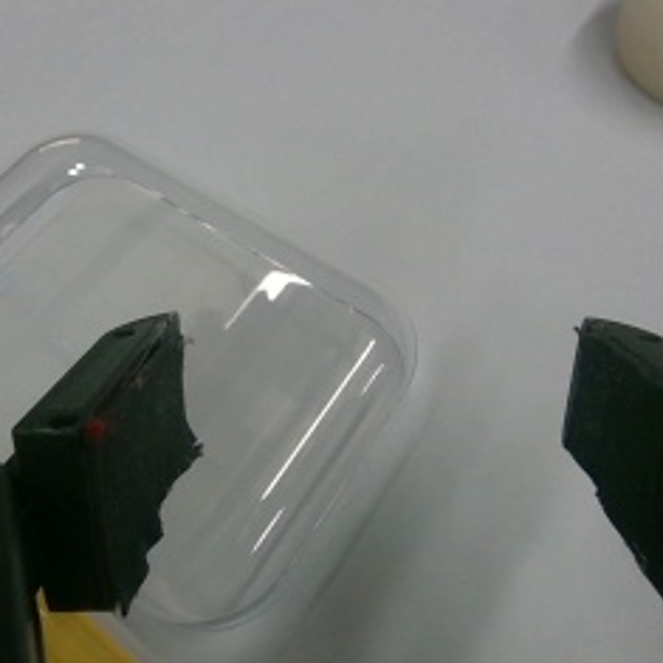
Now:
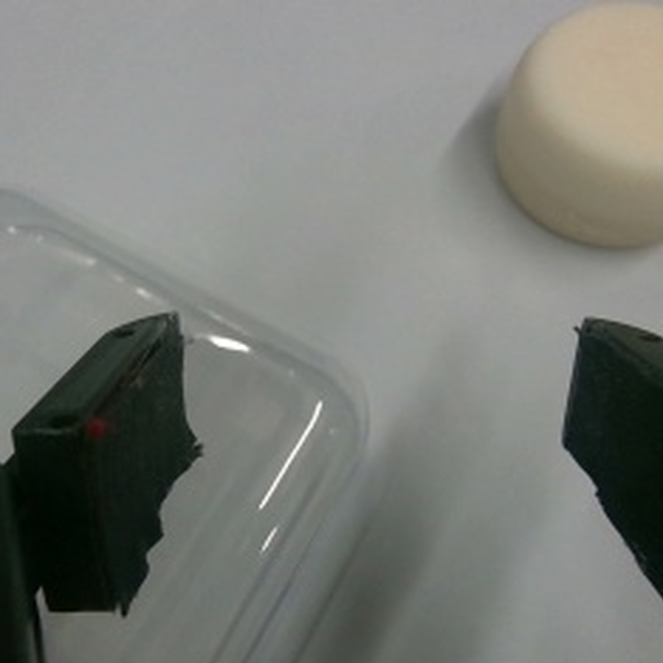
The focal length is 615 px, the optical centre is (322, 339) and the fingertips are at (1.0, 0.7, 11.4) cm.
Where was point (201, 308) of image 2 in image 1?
[265, 256]
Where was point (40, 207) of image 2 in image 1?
[124, 152]
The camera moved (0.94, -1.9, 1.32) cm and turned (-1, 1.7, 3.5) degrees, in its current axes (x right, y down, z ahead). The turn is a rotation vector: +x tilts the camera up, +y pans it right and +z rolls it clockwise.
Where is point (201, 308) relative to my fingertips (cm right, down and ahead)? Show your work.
Same point in image 1: (265, 256)
Lens distortion: small
Corrected for the turn = (265, 256) rotated by (1, -1.7, -3.5) degrees = (241, 249)
Disparity in y = 249 - 308 = -59 px
Pixels from centre = 249 - 339 = -90 px
Depth = (focal length * move down - pixels from centre * move ahead) / disparity = (615 * (-1.9) - (-90) * 1.32) / (-59) = (-1168.5 - (-118.8)) / (-59) = -1049.7 / (-59) = 17.8 cm
Right of the camera = (x - centre x) * depth / focal length = (201 - 322) * 17.8 / 615 = -3.5 cm
Down from the camera = (y - centre y) * depth / focal length = (308 - 339) * 17.8 / 615 = -0.9 cm
From the fingertips = (right, down, depth) - fingertips = (-3.5, -0.9, 17.8) - (1.0, 0.7, 11.4) = (-4.5, -1.6, 6.4) cm
Between the fingers? no
